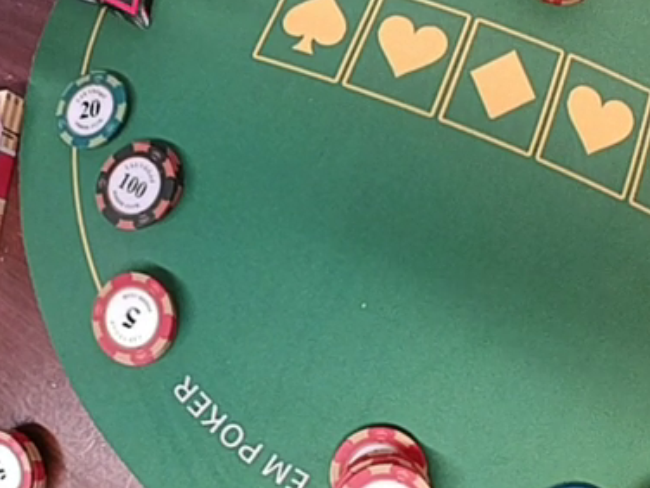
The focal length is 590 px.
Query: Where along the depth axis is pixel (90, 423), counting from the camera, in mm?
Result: roughly 252mm
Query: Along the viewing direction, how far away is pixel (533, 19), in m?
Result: roughly 0.249m
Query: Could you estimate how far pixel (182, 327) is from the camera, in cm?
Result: roughly 25.0cm
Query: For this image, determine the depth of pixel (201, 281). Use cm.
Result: roughly 25.2cm
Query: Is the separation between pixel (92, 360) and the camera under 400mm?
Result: yep
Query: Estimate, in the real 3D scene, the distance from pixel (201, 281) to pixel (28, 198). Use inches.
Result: roughly 4.2in
